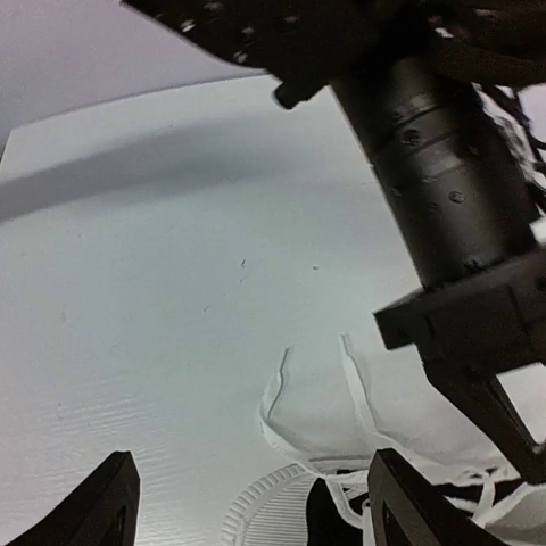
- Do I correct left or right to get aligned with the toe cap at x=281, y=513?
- Right, that's it.
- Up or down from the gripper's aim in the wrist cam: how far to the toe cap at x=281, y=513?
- That's 12.7 cm down, gripper frame.
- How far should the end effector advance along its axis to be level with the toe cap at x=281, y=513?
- That'd be 5.6 cm.
